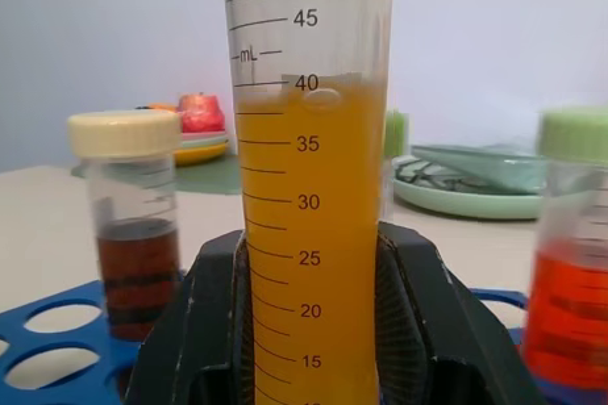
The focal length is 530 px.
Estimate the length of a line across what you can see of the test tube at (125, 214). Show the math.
Physical size ≈ 7.5 cm
Endpoints: (125, 112), (125, 339)
Apparent size = 339 - 112 = 227 px
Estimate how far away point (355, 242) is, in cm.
8.6
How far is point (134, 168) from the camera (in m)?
0.160
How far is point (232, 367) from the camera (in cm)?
6.3
